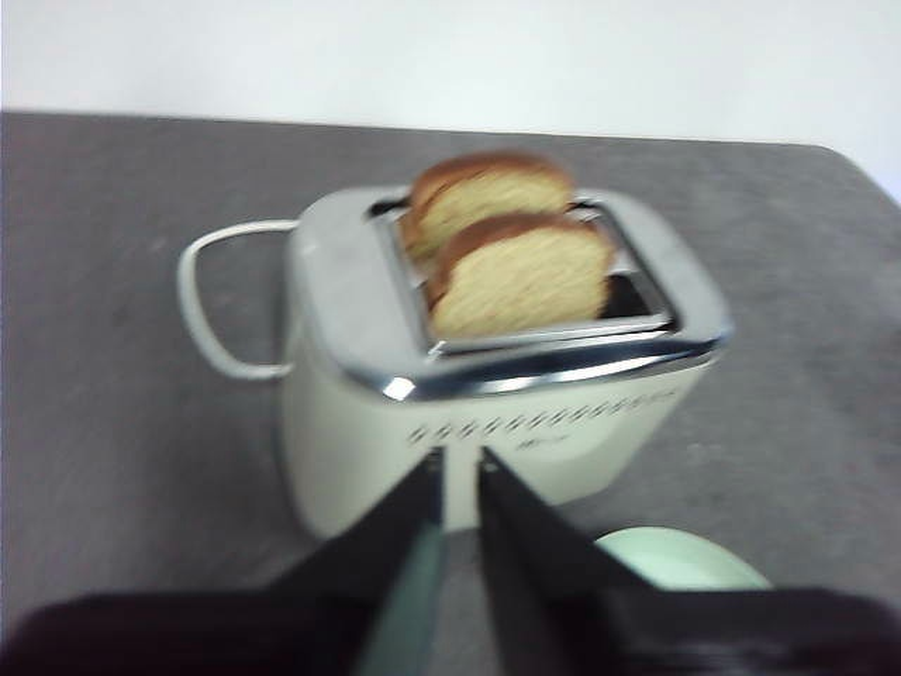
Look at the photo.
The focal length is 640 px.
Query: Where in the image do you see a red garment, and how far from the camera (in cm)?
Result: I don't see the red garment anywhere in the frame.
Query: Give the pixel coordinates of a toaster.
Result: [331, 280]
